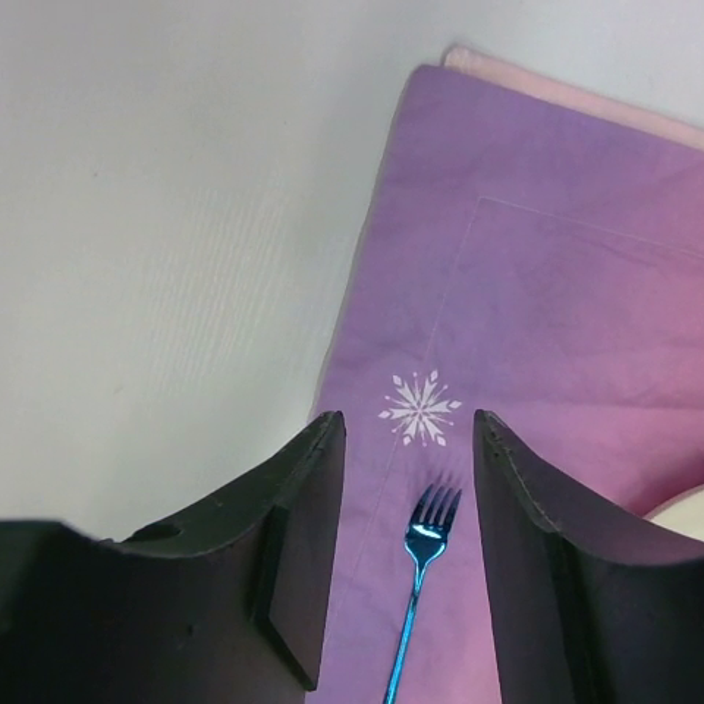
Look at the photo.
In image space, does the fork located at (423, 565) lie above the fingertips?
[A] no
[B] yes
[A]
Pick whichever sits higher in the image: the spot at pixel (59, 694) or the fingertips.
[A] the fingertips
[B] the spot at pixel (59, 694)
[A]
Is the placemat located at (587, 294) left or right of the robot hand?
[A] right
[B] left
[A]
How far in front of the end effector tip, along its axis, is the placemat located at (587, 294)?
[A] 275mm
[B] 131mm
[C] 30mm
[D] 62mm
[B]
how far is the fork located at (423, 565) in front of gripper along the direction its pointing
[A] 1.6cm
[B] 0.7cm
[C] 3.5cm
[C]
